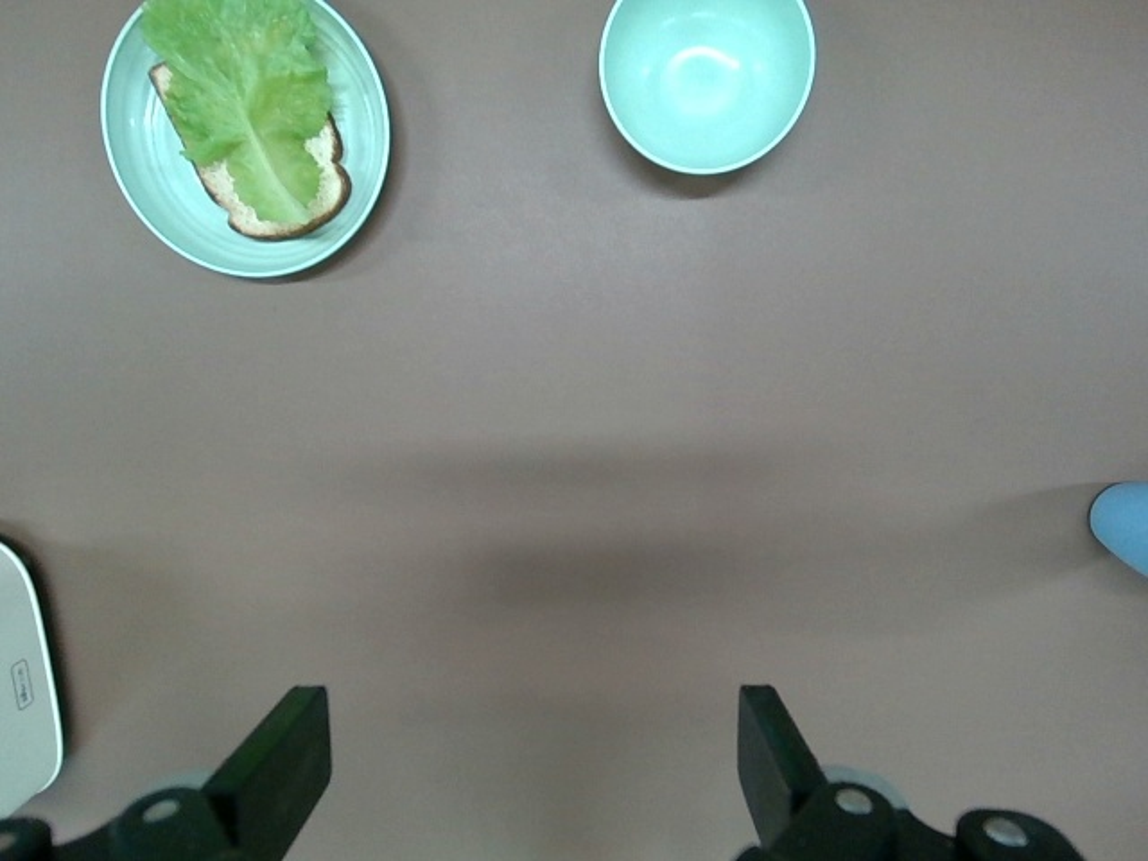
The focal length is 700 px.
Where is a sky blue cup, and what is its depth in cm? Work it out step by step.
Pixel: (1118, 519)
Opposite edges: (1119, 485), (1119, 558)
Apparent span = 558 - 485 = 73 px
Physical span ≈ 5.6 cm
Depth = focal length · physical span / apparent span = 700 · 5.6 / 73 = 53.7 cm
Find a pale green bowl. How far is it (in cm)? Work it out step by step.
Pixel: (707, 79)
Opposite edges: (601, 86), (811, 86)
Apparent span = 811 - 601 = 210 px
Physical span ≈ 13.3 cm
Depth = focal length · physical span / apparent span = 700 · 13.3 / 210 = 44.3 cm
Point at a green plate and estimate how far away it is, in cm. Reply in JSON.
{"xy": [156, 180], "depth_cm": 49.2}
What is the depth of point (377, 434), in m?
0.537
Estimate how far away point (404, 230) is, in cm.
50.8
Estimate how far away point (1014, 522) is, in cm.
53.8
